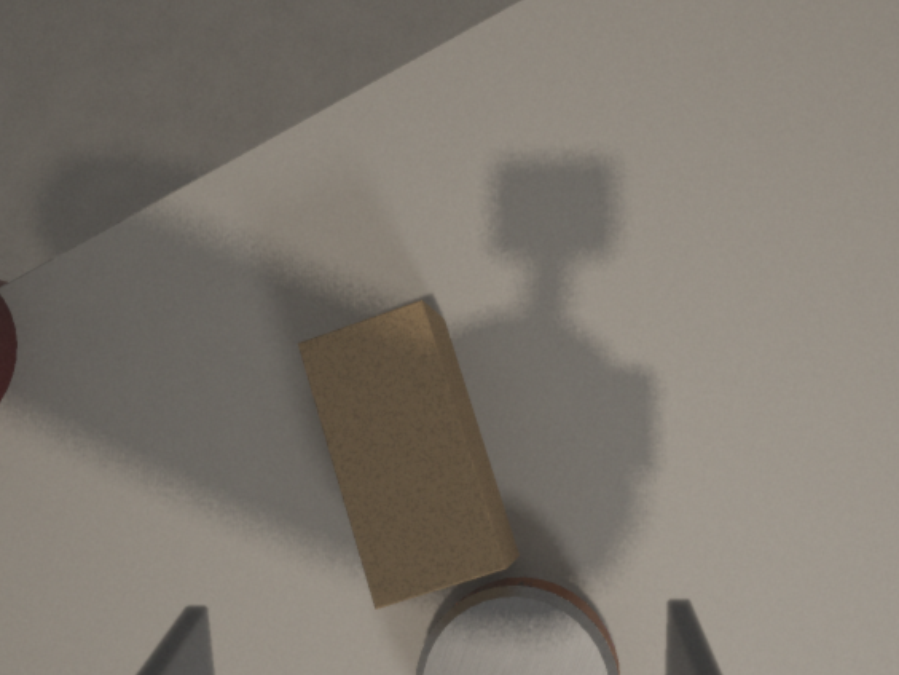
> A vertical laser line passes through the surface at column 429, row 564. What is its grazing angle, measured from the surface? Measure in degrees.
90°
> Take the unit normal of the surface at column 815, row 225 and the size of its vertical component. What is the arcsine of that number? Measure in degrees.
90°
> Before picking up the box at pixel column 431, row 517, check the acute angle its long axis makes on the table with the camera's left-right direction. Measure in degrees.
72°
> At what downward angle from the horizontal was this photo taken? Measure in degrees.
76°
